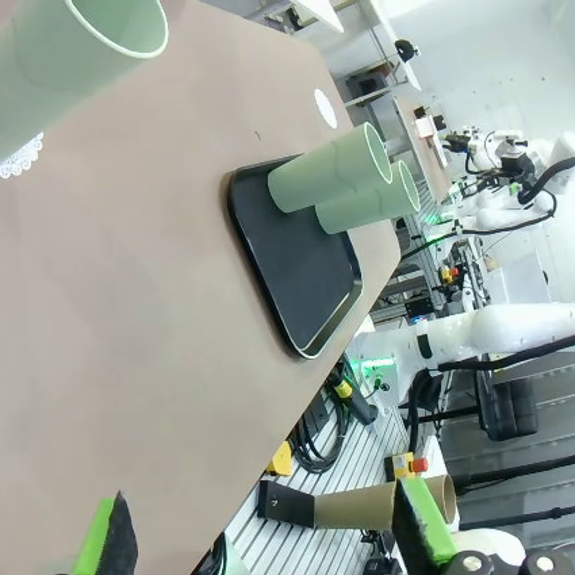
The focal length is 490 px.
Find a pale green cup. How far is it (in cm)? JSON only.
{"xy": [351, 163], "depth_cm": 58.0}
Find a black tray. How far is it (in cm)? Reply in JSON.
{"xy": [305, 267], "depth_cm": 70.4}
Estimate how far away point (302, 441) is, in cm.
85.0
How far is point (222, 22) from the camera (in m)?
0.683
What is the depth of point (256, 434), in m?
0.514
